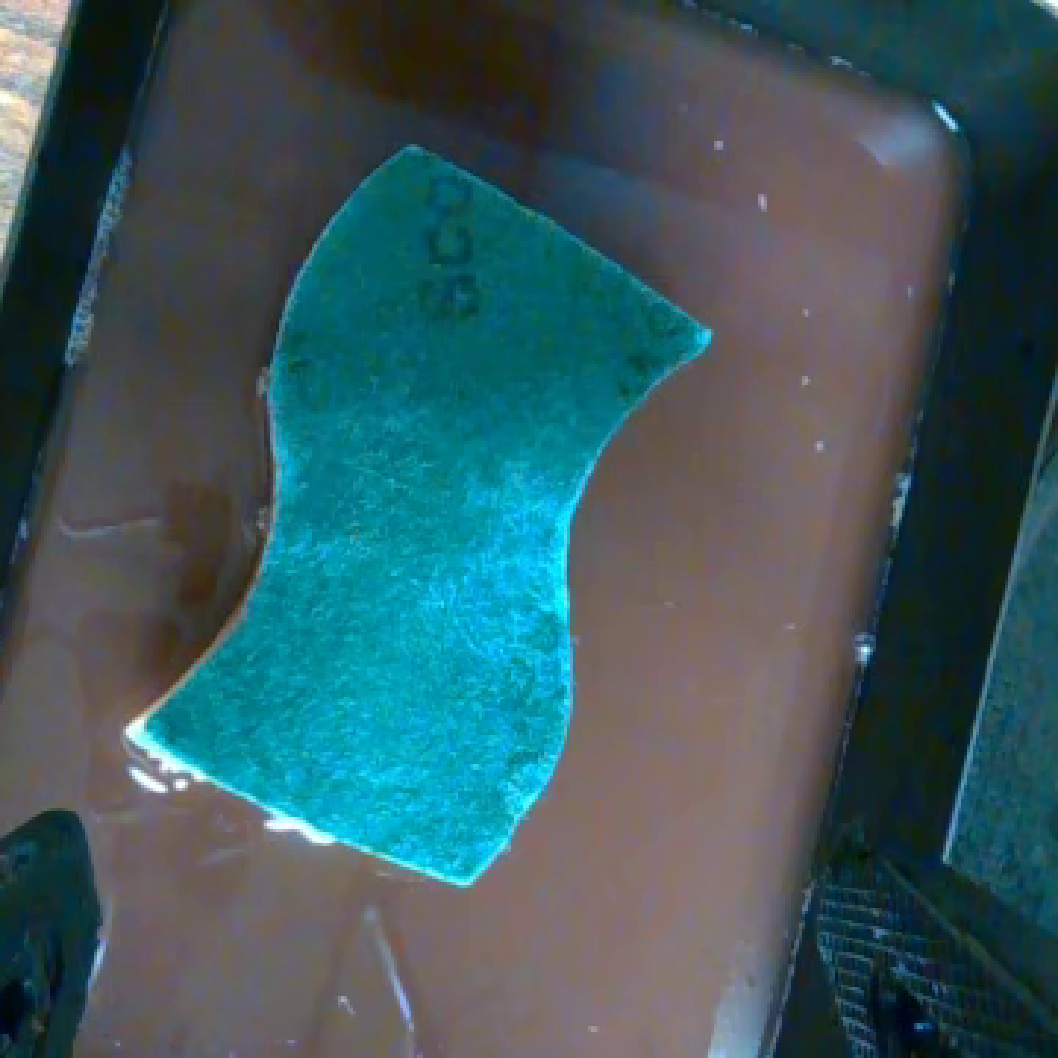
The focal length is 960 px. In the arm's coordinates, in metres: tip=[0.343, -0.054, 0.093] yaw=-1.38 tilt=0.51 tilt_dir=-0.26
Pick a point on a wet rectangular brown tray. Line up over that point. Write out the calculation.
Wet rectangular brown tray: pixel (827, 160)
Going straight down, the gripper lands at: (353, 725)
Gap right in the picture ≈ 0.103 m
Gap up in the picture ≈ 0.116 m
Picture right, in the arm's axes = (cos(yaw), sin(yaw)) = (cos(-1.38), sin(-1.38)) = (0.190, -0.982)
Picture up, in the arm's axes = (-sin(yaw), cos(yaw)) = (0.982, 0.190)
Move = gap right · picture right + gap up · picture up = 0.103 · (0.190, -0.982) + 0.116 · (0.982, 0.190) = (0.133, -0.079) m
Goal = tip + move = (0.343, -0.054) + (0.133, -0.079) = (0.476, -0.133) m
Distance to move = √(0.133² + (-0.079)²) = 0.155 m
Lined up before moving (within 0.02 m)? 0.155 ≥ 0.02, so no
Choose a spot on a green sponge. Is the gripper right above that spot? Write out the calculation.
Green sponge: pixel (474, 342)
Going straight down, the gripper lands at: (353, 725)
Gap right in the picture ≈ 0.019 m
Gap up in the picture ≈ 0.068 m
Picture right, in the arm's axes = (cos(yaw), sin(yaw)) = (cos(-1.38), sin(-1.38)) = (0.190, -0.982)
Picture up, in the arm's axes = (-sin(yaw), cos(yaw)) = (0.982, 0.190)
Move = gap right · picture right + gap up · picture up = 0.019 · (0.190, -0.982) + 0.068 · (0.982, 0.190) = (0.070, -0.006) m
Goal = tip + move = (0.343, -0.054) + (0.070, -0.006) = (0.413, -0.060) m
Distance to move = √(0.070² + (-0.006)²) = 0.070 m
Lined up (within 0.02 m)? 0.070 ≥ 0.02, so no
